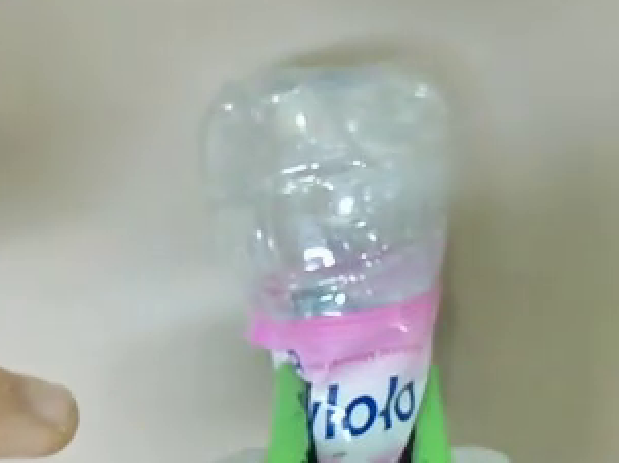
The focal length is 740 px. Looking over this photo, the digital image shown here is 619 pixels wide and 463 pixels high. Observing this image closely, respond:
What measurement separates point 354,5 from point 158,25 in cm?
4.8

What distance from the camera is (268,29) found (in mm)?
175

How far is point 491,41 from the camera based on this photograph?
0.553ft

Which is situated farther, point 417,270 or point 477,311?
point 477,311

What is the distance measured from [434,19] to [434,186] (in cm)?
5.5

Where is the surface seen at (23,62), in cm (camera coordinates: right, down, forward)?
(-7.5, -4.4, 18.4)

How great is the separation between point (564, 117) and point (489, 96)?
0.74 inches

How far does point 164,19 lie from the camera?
0.18 meters

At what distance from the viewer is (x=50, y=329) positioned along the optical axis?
19.4cm

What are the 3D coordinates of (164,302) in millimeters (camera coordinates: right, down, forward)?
(-37, 18, 188)

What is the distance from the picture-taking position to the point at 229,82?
0.18 meters

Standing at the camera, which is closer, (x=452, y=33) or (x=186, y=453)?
(x=452, y=33)

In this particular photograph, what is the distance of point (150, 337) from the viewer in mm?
190

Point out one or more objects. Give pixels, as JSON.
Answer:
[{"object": "small crushed clear bottle", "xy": [331, 223]}]

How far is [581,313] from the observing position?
0.577 ft

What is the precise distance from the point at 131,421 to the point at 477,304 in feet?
0.32

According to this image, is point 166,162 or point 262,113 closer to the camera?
point 262,113

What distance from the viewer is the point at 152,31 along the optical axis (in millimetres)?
178
